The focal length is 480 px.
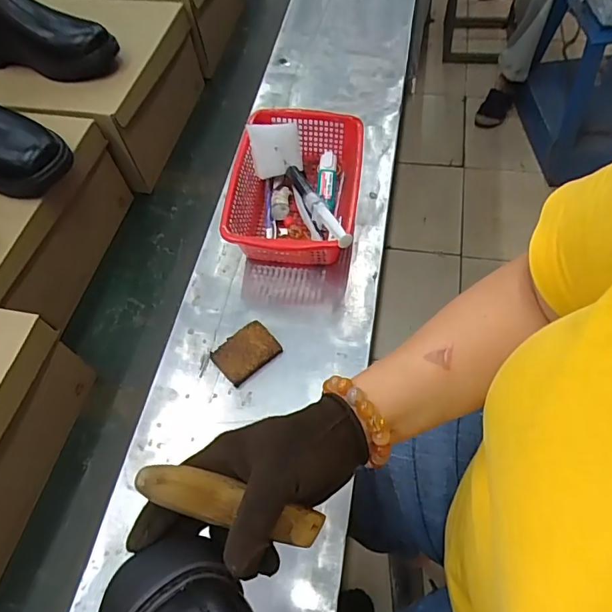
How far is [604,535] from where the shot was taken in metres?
0.181

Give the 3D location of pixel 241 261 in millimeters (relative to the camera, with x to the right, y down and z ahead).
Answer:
(-79, -55, 594)

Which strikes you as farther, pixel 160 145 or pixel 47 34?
pixel 160 145

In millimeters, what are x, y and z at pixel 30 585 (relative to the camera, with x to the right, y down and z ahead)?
(-262, 265, 456)

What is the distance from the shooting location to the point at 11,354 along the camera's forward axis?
0.436 metres

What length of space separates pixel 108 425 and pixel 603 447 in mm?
486

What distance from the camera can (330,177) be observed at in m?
0.637

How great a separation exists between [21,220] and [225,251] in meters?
0.219

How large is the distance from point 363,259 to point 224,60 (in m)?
0.484

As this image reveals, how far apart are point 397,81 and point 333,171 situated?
0.239m

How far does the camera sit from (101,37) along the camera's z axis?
0.613m

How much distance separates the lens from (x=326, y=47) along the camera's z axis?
32.48 inches

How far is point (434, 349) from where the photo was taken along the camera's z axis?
0.330m

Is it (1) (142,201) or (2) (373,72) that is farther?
(2) (373,72)

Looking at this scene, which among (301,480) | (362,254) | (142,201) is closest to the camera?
(301,480)

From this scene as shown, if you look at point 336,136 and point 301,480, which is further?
point 336,136

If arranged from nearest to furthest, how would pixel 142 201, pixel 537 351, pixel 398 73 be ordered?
1. pixel 537 351
2. pixel 142 201
3. pixel 398 73

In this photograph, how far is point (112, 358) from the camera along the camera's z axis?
1.853ft

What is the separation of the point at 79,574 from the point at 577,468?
455 millimetres

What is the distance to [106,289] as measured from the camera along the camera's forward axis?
61.9cm

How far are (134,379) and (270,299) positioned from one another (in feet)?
0.595

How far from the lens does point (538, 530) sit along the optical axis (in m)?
0.204

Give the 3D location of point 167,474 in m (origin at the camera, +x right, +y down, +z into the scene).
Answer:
(-0.074, 0.090, 0.256)
